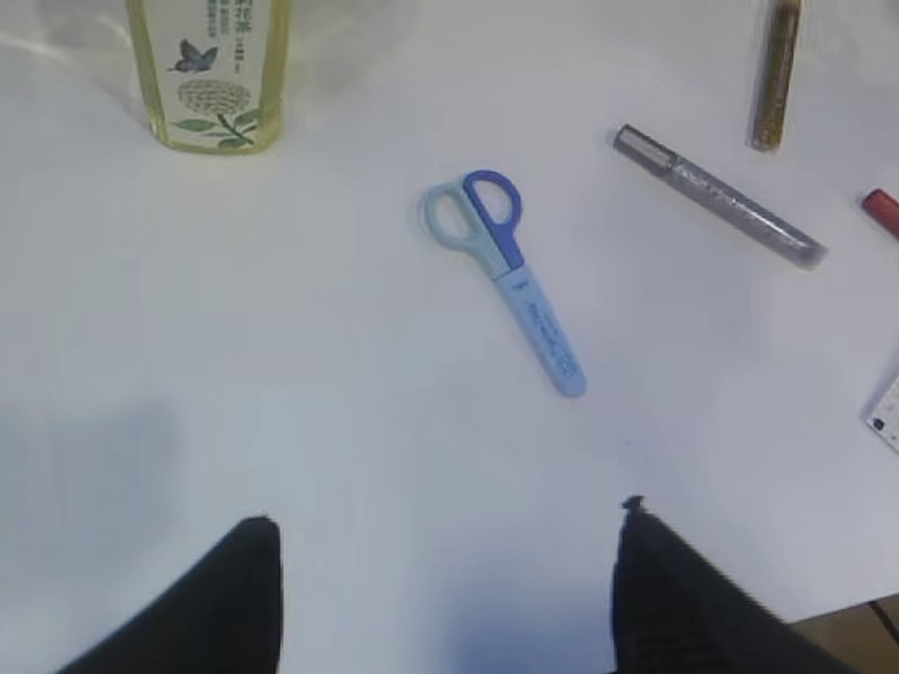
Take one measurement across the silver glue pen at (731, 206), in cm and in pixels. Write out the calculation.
Physical size ≈ 12.9 cm
Edges: (617, 133), (818, 261)
Size in pixels = √((818 - 617)² + (261 - 133)²) = 238 px
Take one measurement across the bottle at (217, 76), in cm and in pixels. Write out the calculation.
Physical size ≈ 5.7 cm
Edges: (140, 76), (284, 76)
Size in pixels = 284 - 140 = 144 px
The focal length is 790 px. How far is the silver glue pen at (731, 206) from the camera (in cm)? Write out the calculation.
Distance from the camera = focal length × physical size / size in pixels = 790 × 12.9 / 238 = 42.8 cm
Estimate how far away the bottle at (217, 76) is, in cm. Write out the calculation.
Distance from the camera = focal length × physical size / size in pixels = 790 × 5.7 / 144 = 31.3 cm
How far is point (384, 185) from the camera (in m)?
0.390
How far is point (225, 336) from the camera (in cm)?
35.2
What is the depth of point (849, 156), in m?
0.467
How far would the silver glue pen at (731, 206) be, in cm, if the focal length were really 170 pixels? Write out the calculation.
Distance from the camera = focal length × physical size / size in pixels = 170 × 12.9 / 238 = 9.2 cm
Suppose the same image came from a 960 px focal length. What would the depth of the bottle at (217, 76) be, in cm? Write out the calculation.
Distance from the camera = focal length × physical size / size in pixels = 960 × 5.7 / 144 = 38.0 cm
